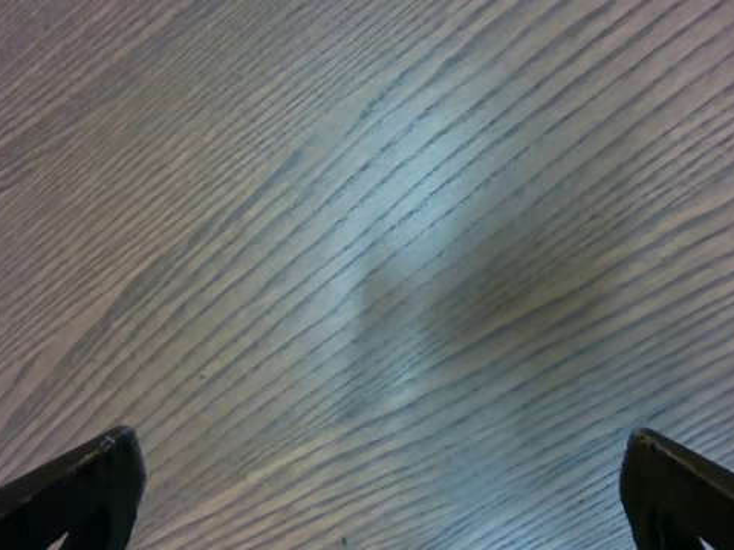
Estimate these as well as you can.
Measured from the camera, the point at (130,416) is 26.8 centimeters away.
Measured from the camera, the point at (673,405) is 21.4 centimeters away.
Measured from the camera, the point at (103,121) is 25.3 centimeters away.
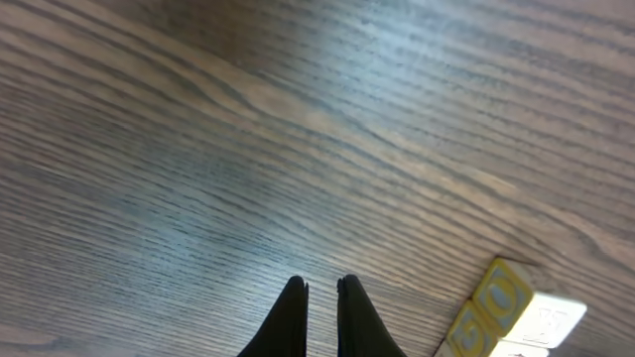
Measured from the camera, the point at (521,275) is 15.5 centimeters away.
Measured from the camera, the point at (616,134) is 15.0 centimeters away.
Measured from the camera, the point at (224,178) is 14.0 centimeters away.
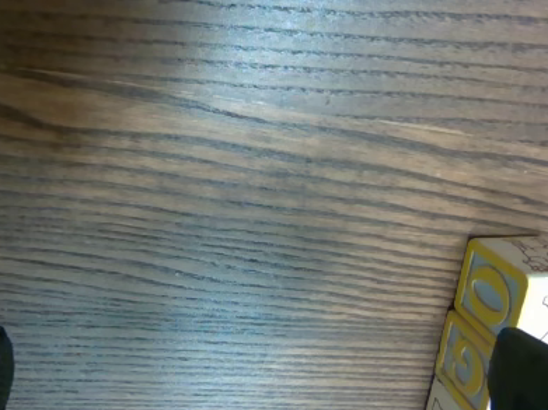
Measured from the camera, the point at (206,242) is 14.5 centimeters away.
Measured from the camera, the point at (194,270) is 14.7 centimeters away.
Measured from the camera, the point at (187,102) is 12.8 centimeters away.
